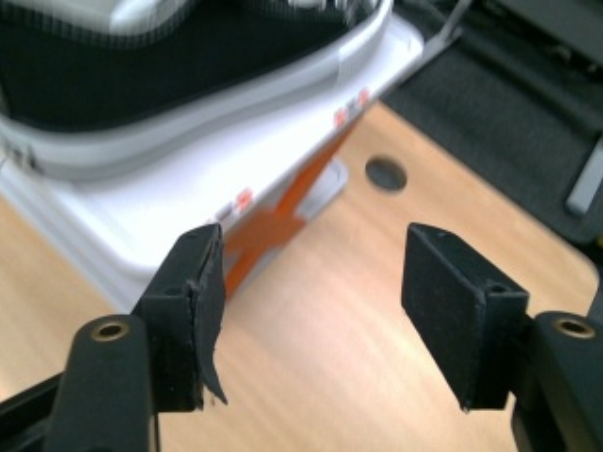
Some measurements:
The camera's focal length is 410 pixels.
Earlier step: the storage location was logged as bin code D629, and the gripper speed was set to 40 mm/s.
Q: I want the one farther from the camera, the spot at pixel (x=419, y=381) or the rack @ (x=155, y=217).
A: The spot at pixel (x=419, y=381).
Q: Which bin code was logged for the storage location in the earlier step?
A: Bin code D629
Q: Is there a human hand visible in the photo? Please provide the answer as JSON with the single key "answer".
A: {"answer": "no"}
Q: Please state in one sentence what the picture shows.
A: The picture shows an open black gripper above a wooden surface, beside a white and orange structure carrying a black object with a pale edge.
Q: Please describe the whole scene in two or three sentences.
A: Two black gripper fingers extend over a light wooden surface that has a dark round hole in it. At the upper left, a white structure with orange supports holds a black object with a pale rim. The area at the upper right is dark, and much of the view is blurred.
